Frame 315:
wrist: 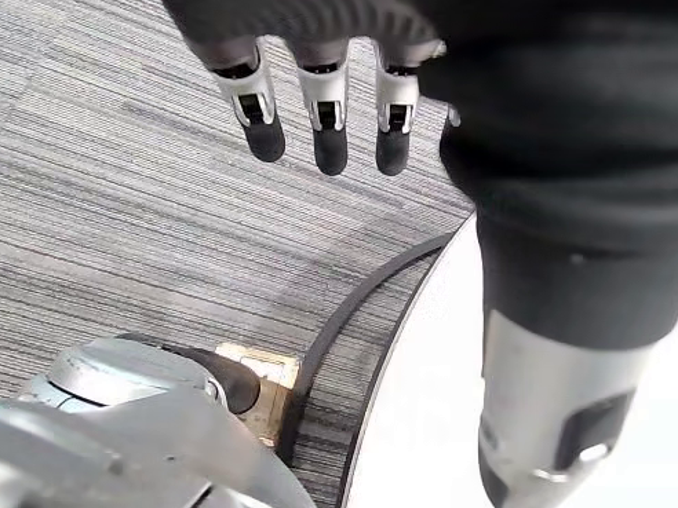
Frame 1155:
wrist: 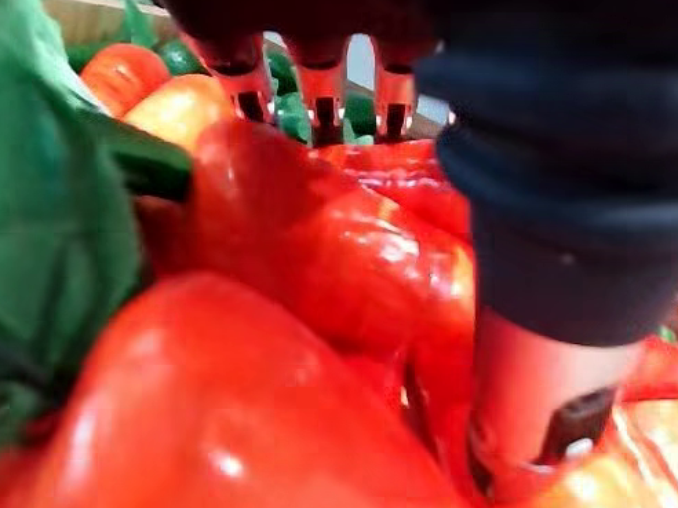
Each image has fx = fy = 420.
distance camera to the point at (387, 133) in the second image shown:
15.5 centimetres
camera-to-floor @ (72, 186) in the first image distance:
58.2 centimetres
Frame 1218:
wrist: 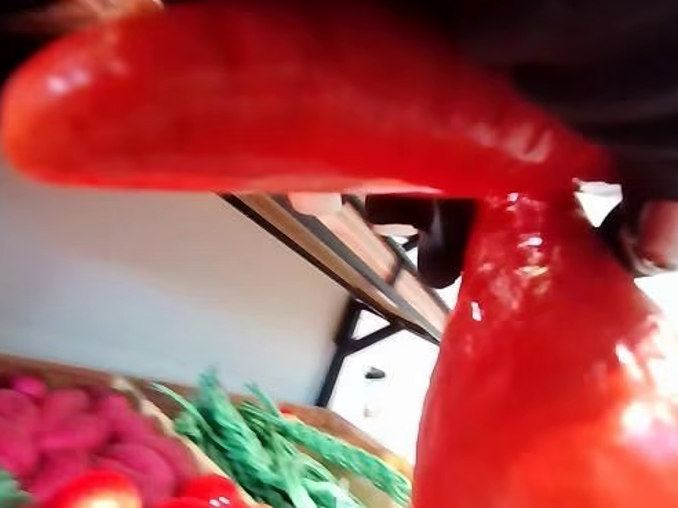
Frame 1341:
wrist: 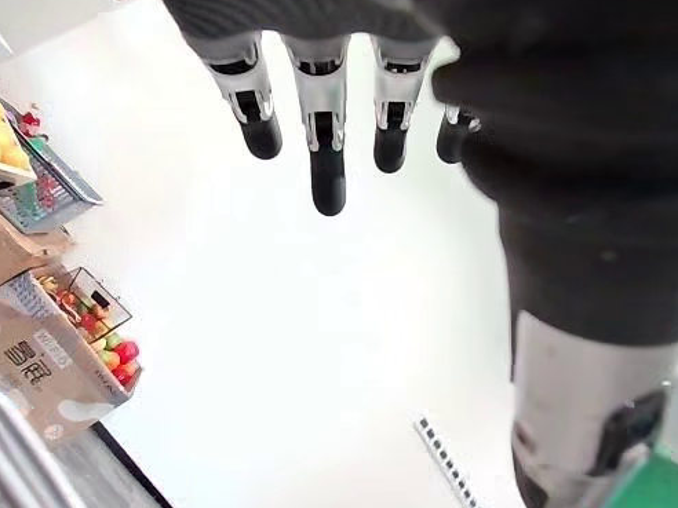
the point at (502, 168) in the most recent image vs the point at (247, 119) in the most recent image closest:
The point at (502, 168) in the most recent image
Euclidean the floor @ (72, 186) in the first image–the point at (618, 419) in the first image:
65.8 centimetres
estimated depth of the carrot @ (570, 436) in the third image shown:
6.3 centimetres
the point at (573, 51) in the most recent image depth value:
4.6 centimetres
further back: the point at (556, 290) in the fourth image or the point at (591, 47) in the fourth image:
The point at (556, 290) in the fourth image
